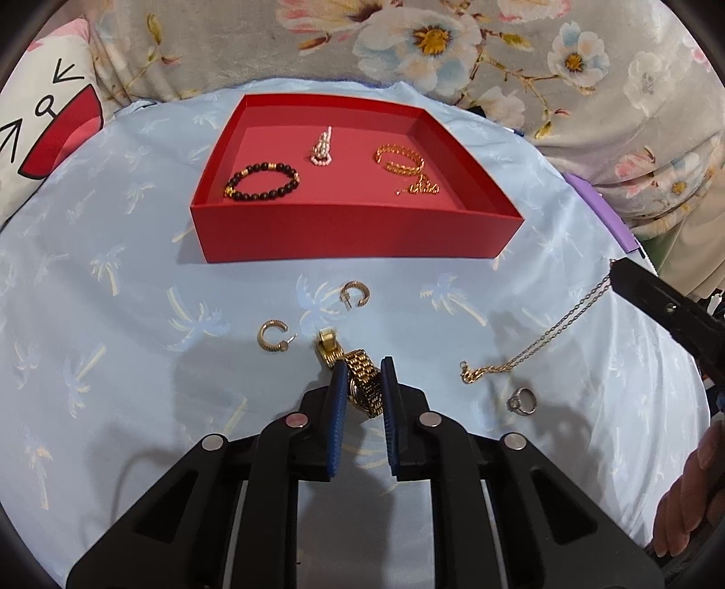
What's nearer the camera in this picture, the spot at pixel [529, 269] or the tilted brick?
not in this picture
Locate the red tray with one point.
[353, 235]
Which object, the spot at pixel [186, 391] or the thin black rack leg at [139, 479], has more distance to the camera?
thin black rack leg not found
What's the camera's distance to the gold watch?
5.0 inches
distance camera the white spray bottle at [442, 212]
not in frame
